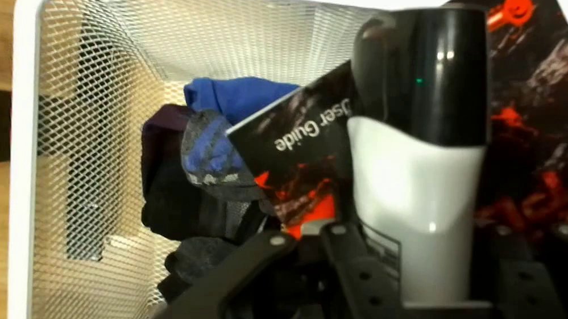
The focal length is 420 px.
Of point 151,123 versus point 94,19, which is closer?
point 94,19

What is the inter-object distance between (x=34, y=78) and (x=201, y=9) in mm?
102

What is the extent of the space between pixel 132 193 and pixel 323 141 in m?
0.23

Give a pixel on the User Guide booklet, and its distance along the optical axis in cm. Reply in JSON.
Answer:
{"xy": [550, 124], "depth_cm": 15.8}

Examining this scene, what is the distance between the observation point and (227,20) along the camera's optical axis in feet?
0.80

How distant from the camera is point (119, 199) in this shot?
13.23 inches

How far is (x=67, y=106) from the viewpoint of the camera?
0.27 m

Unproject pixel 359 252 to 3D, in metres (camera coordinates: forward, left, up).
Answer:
(0.111, -0.020, -0.025)

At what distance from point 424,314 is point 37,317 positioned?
10.24 inches

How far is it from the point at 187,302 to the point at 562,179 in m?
0.15

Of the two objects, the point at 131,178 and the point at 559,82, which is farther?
the point at 131,178

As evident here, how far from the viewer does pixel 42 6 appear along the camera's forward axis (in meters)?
0.24

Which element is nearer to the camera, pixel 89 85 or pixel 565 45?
pixel 565 45

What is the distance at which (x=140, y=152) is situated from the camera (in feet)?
1.16

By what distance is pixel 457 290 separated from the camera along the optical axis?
111 mm

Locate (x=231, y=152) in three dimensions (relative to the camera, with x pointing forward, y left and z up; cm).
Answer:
(27.4, 3.4, 0.5)

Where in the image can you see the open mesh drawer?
[24,187]

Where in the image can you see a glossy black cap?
[427, 96]

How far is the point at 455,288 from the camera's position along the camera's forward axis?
0.11m

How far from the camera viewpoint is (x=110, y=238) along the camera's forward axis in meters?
0.33
